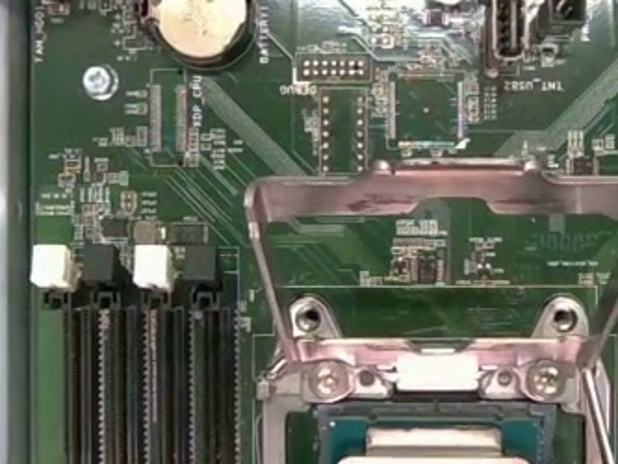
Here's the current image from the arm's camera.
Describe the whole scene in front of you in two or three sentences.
A green computer motherboard fills most of the view, with a raised metal frame above a processor socket at the lower right. Memory slots with black and white latches run along the lower left. A round coin-shaped battery sits near the top edge, among small chips and connectors.

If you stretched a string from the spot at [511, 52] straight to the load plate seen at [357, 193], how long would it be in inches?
Around 1.8 inches, point to point.

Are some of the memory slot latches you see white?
Yes, some of the latches are white.

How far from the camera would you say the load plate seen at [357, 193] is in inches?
The camera is 6.4 inches from the load plate seen at [357, 193].

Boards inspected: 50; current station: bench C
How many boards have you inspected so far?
I have inspected 50 boards so far.

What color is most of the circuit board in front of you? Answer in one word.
Green

